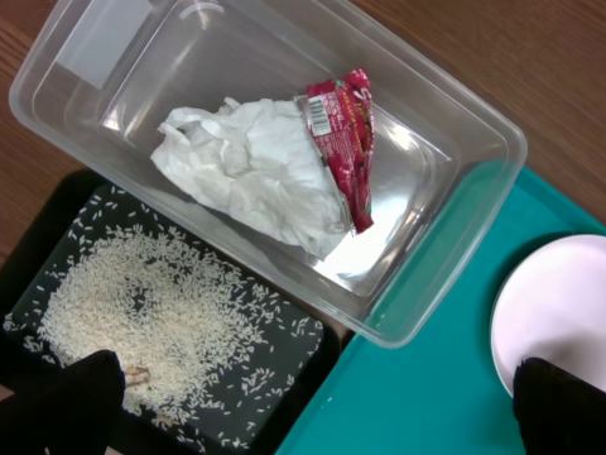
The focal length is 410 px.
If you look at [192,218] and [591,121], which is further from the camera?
[591,121]

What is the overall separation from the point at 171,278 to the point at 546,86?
405 mm

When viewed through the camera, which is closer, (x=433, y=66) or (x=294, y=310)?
(x=433, y=66)

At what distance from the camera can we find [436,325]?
0.393 metres

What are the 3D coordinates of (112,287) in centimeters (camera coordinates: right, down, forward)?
(-17.0, 5.4, 37.5)

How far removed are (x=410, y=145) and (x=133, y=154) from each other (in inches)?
9.93

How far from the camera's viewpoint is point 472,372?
397 millimetres

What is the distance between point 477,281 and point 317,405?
0.195 meters

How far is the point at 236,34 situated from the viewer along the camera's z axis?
372mm

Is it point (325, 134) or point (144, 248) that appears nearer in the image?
point (325, 134)

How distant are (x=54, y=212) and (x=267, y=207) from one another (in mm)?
188

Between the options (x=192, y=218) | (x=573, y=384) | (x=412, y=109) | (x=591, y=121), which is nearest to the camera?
(x=573, y=384)

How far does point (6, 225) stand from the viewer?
1.217 feet

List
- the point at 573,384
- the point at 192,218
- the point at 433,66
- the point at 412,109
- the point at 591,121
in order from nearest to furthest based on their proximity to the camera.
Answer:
the point at 573,384 → the point at 433,66 → the point at 192,218 → the point at 412,109 → the point at 591,121

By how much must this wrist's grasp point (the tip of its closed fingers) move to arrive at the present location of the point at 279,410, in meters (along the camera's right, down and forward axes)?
(-0.025, 0.139, 0.293)

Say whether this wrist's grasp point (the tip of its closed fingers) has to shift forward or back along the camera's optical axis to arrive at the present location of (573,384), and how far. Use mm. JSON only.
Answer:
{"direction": "back", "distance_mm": 21}

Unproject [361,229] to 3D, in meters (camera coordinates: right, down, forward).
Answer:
(0.051, 0.002, 0.351)

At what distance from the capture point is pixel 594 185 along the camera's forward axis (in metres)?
0.399

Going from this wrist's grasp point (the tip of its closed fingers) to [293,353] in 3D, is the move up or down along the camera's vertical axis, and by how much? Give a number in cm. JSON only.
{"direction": "down", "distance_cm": 8.4}

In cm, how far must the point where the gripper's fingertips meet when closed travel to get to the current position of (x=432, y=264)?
25.9

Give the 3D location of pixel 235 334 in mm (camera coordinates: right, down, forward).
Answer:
(-62, 99, 383)

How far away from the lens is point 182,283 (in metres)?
0.379

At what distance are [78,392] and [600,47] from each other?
50.9cm

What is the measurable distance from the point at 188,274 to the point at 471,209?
0.252m

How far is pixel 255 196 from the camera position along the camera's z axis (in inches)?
13.61

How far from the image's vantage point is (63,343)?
1.235 ft

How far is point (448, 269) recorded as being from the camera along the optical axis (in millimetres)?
293
